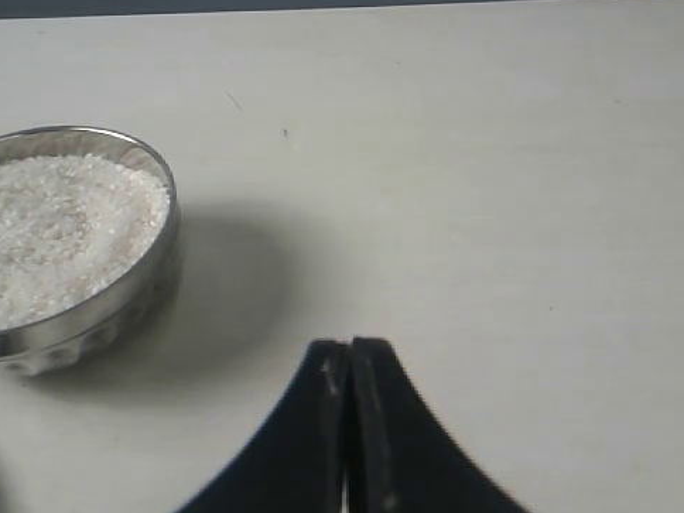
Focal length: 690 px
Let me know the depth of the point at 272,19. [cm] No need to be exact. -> 58 cm.
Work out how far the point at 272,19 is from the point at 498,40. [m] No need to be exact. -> 0.19 m.
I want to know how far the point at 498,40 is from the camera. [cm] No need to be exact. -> 54 cm.
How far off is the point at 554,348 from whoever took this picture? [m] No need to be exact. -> 0.34 m.
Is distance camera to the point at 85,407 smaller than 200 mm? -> No.
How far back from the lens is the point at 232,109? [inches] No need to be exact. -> 19 in.
